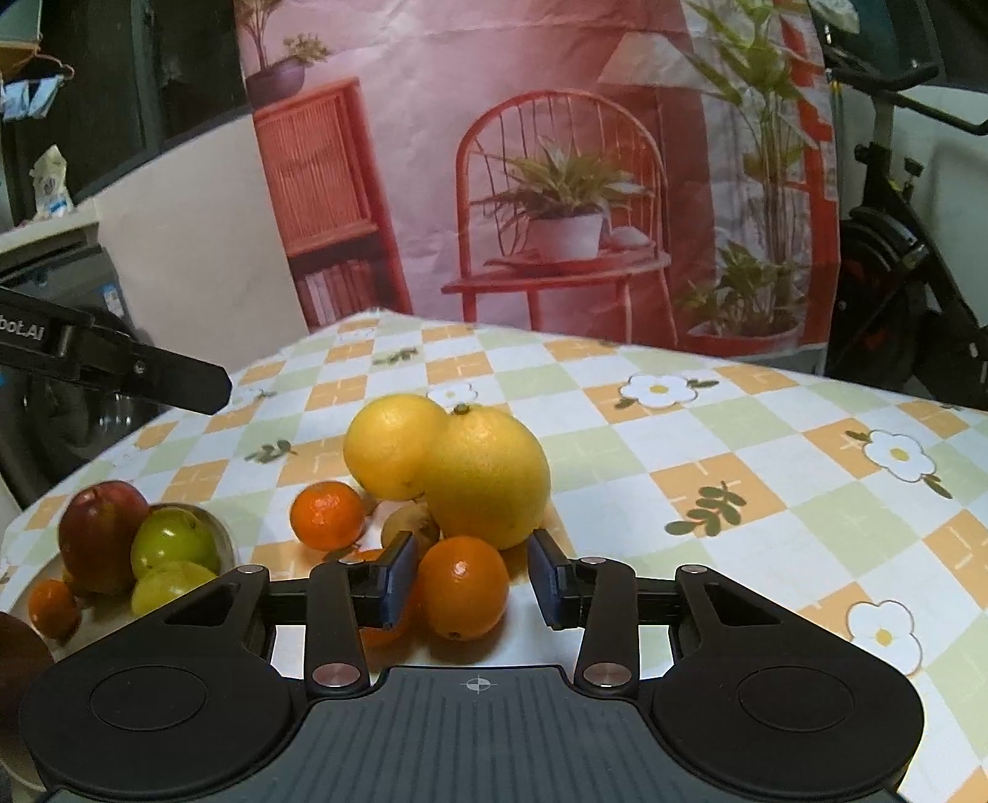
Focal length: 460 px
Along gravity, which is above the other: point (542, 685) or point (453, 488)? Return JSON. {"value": "point (542, 685)"}
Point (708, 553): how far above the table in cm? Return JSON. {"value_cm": 0.0}
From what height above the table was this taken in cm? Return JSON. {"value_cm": 14.9}
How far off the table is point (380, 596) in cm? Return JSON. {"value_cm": 7.4}
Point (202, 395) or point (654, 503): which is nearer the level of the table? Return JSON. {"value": "point (654, 503)"}
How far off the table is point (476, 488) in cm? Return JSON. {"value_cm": 4.1}
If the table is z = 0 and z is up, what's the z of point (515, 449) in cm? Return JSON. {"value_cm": 4.9}
